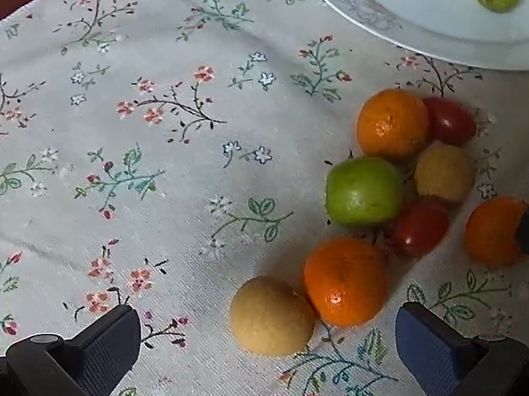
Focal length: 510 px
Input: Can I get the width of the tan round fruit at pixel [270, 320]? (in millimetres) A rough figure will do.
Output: 30 mm.
